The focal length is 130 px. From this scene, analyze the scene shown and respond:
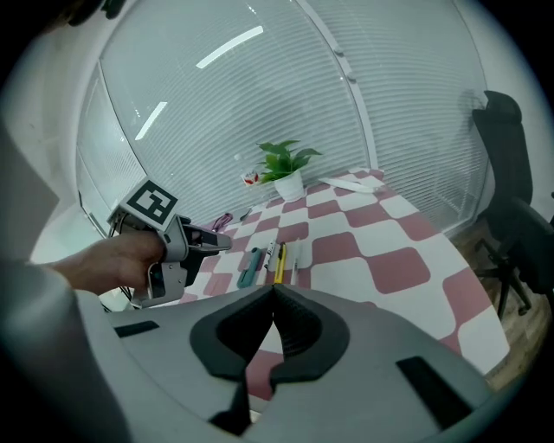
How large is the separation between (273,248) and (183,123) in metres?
0.67

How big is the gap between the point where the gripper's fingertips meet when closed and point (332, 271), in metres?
0.13

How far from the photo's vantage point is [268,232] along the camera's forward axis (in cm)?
37.0

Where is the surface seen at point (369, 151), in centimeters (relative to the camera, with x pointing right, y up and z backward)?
(36.6, 26.9, -41.4)

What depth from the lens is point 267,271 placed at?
25.5 centimetres

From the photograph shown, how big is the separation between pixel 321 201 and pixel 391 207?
0.19 metres

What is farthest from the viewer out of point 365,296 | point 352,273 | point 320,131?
point 320,131

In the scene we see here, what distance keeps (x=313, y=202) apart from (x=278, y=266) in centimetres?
23.5

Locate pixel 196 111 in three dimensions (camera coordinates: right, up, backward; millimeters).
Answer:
(-339, 467, -409)

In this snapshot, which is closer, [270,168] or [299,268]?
[299,268]

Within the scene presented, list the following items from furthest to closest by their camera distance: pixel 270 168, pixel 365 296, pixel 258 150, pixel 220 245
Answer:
pixel 258 150, pixel 270 168, pixel 220 245, pixel 365 296

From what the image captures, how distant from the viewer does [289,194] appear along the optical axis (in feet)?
1.42

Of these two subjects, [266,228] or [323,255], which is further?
[266,228]

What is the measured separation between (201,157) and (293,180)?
0.47 meters

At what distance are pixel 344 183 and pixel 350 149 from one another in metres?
0.20

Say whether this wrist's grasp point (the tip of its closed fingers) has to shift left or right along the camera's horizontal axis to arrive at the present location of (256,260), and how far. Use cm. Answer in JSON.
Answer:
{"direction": "left", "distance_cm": 3.7}

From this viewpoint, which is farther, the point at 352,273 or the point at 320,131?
the point at 320,131

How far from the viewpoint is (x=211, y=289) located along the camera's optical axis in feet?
0.91

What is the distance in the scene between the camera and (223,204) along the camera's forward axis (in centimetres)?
67.4

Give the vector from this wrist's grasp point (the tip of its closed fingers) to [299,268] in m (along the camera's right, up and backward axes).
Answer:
(0.050, -0.035, -0.120)

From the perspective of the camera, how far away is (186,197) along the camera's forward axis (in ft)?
2.22

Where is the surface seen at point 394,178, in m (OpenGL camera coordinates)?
(0.537, 0.189, -0.458)

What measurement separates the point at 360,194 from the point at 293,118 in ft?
1.19

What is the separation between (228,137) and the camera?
0.47 meters

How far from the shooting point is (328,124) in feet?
1.33

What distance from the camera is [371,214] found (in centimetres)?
24.3

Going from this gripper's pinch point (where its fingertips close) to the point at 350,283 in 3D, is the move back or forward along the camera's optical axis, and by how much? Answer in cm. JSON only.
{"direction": "forward", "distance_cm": 5.7}
